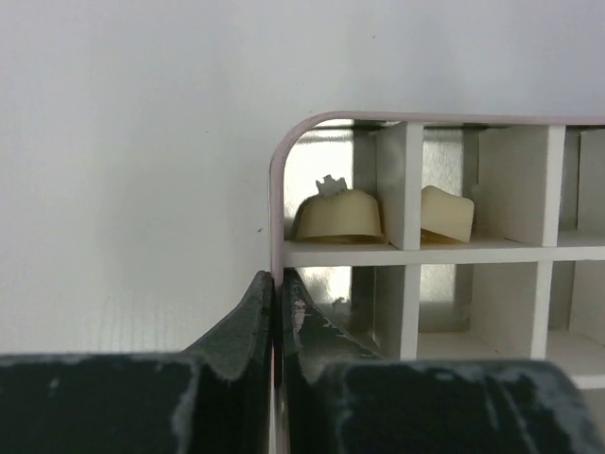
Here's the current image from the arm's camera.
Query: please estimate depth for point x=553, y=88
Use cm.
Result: 25.7
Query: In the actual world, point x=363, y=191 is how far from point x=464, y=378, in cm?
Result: 12.5
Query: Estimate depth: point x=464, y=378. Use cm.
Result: 3.3
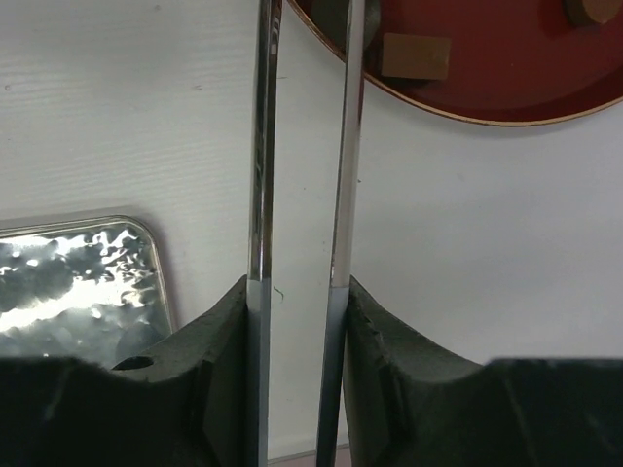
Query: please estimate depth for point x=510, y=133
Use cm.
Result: 25.4
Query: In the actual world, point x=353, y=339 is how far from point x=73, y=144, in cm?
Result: 19.5
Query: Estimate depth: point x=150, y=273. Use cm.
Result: 23.6
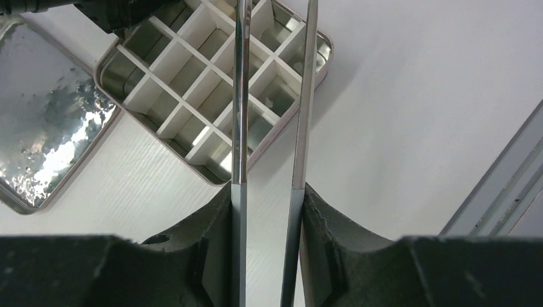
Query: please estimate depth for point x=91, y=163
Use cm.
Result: 33.3
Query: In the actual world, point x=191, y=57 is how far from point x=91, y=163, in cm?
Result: 17.7
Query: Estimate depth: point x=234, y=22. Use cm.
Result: 28.1
